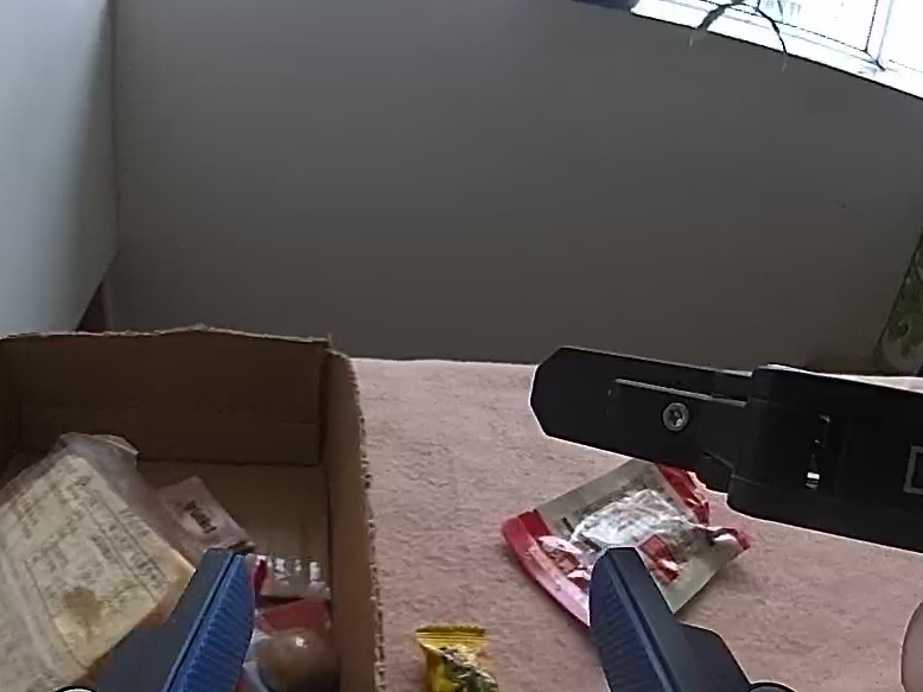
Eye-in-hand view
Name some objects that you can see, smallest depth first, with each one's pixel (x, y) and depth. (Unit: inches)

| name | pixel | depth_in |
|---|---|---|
| clear red plastic packet | [277, 577] | 10.5 |
| red silver snack packet | [660, 512] | 12.4 |

